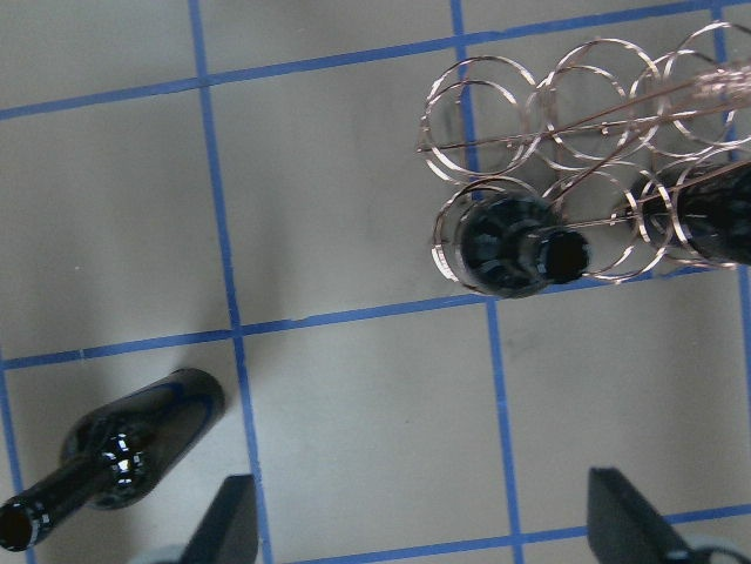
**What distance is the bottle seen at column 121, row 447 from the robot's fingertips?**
Approx. 27.6 cm.

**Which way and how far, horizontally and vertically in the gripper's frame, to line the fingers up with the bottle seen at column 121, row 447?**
Left 18.3 cm, down 6.9 cm.

